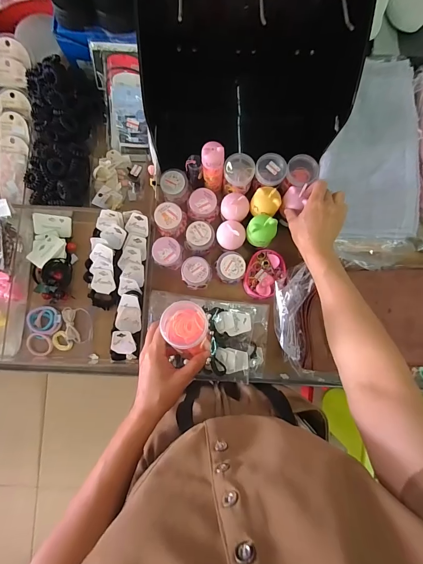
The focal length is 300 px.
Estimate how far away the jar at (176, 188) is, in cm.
59.6
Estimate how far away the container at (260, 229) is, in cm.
54.0
